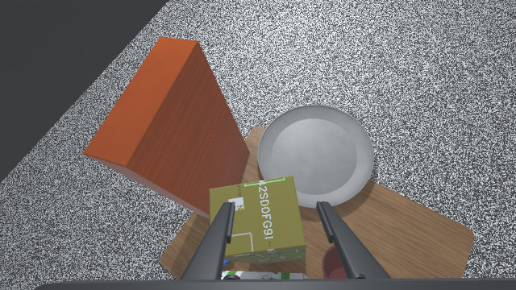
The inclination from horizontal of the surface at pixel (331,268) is 0 degrees.
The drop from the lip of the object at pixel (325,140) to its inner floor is 1.2 centimeters.
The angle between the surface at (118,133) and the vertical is 90 degrees.
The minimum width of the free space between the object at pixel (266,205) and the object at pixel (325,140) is 2.2 centimeters.
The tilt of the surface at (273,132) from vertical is 67 degrees.
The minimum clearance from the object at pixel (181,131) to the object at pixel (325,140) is 1.7 centimeters.
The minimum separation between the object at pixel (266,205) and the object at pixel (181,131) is 5.2 centimeters.
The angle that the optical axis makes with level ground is 62 degrees.
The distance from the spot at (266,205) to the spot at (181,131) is 11.1 centimeters.
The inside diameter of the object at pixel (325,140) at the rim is 18.7 centimeters.
